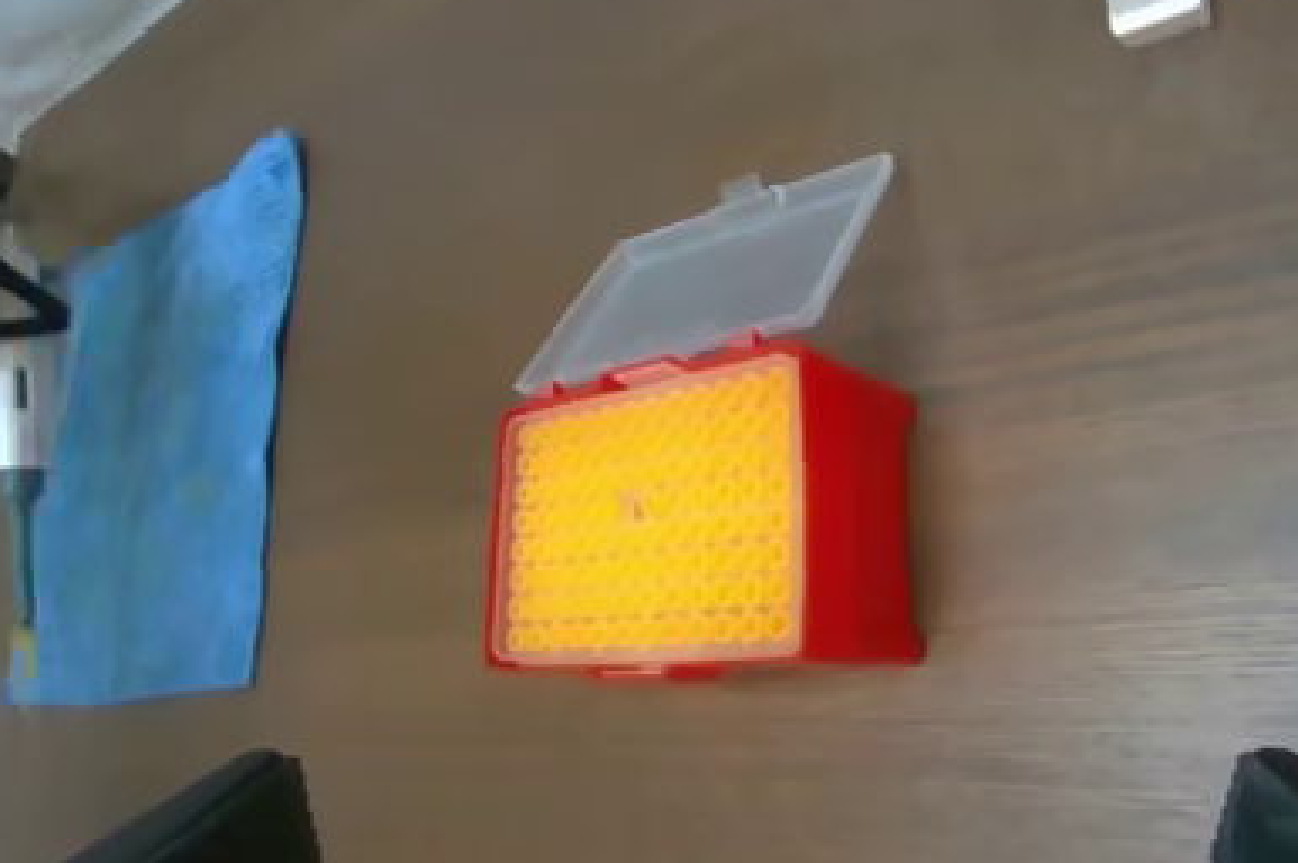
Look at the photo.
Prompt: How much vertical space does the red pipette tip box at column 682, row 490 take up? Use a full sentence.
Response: In this pose, the height of the red pipette tip box at column 682, row 490 is 0.059 metres.

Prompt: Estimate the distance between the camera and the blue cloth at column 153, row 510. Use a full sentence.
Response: Measured from the camera, the blue cloth at column 153, row 510 is 0.634 metres away.

